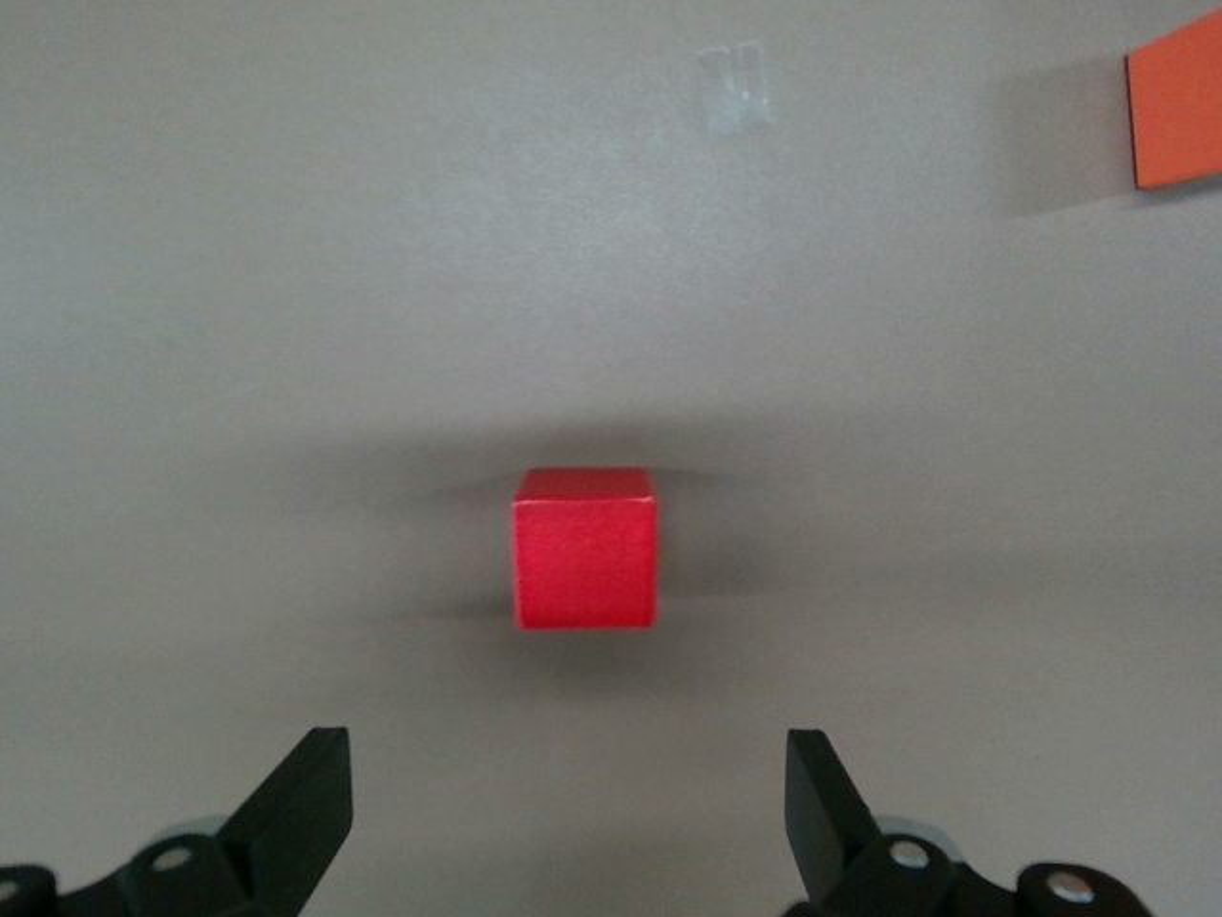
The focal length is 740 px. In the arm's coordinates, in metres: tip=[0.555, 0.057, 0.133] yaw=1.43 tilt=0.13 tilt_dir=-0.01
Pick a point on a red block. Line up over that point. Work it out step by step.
Red block: at (583, 520)
Going straight down, the gripper lands at: (582, 592)
Gap right in the image ≈ 0.002 m
Gap up in the image ≈ 0.024 m
Image right, in the arm's axes = (cos(yaw), sin(yaw)) = (cos(1.43), sin(1.43)) = (0.140, 0.990)
Image up, in the arm's axes = (-sin(yaw), cos(yaw)) = (-0.990, 0.140)
Move = gap right * image right + gap up * image up = 0.002 * (0.140, 0.990) + 0.024 * (-0.990, 0.140) = (-0.023, 0.005) m
New position = tip + move = (0.555, 0.057) + (-0.023, 0.005) = (0.532, 0.062) m
Length of the move = sqrt((-0.023)^2 + 0.005^2) = 0.024 m
Lined up already (within 0.02 m)? 0.024 >= 0.02, so no
